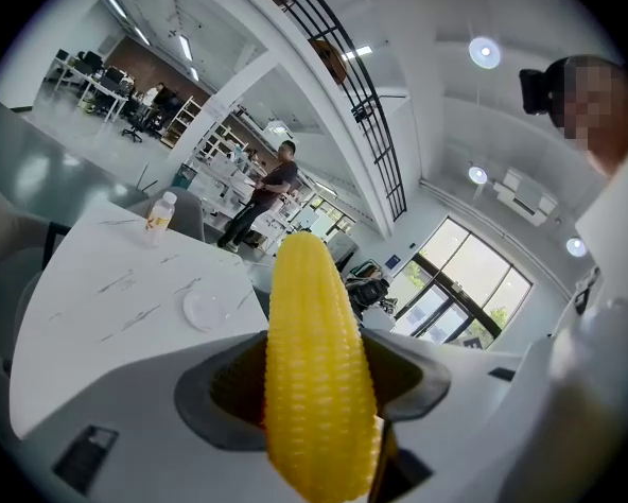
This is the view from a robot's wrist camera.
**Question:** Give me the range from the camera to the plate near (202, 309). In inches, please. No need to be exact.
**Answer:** 16 inches

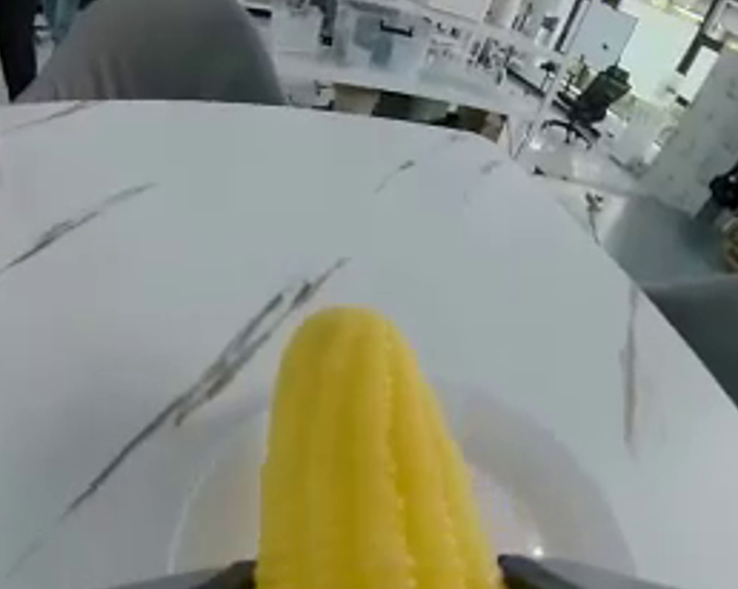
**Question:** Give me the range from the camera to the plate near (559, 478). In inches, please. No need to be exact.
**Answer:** 6 inches

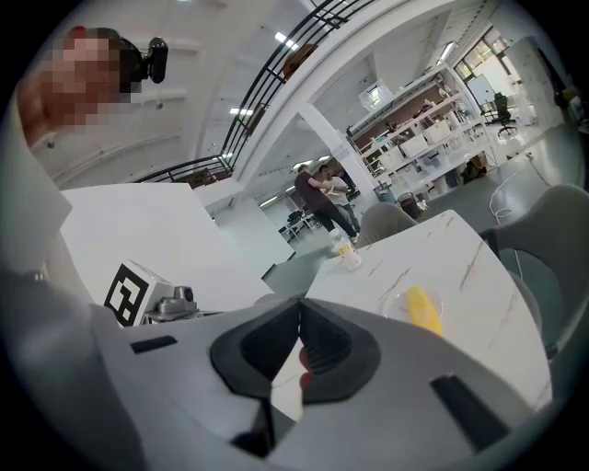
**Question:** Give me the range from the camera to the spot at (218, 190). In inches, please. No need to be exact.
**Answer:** 114 inches

